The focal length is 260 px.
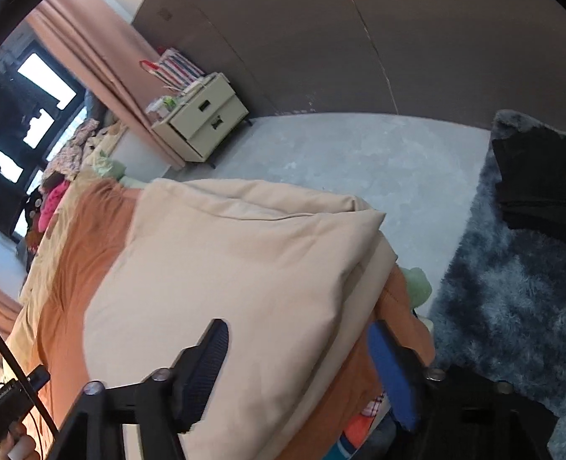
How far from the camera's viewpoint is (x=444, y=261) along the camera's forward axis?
0.683 metres

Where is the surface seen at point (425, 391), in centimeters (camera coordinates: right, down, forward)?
(4.6, 5.1, 6.4)

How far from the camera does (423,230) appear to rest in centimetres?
78.2

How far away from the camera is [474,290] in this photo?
58.5cm

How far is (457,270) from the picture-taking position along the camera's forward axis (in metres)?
0.648

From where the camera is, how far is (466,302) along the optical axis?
1.901ft

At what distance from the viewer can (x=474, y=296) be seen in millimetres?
576

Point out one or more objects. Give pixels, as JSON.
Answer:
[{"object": "grey shaggy rug", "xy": [531, 309]}]

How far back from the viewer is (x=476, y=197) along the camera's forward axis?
74.5 cm

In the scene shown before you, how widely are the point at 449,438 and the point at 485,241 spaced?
2.752 ft

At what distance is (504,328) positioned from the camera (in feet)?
1.561

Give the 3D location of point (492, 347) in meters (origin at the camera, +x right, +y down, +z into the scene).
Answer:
(0.540, 0.286, 0.467)

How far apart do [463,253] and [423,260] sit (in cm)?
13.5
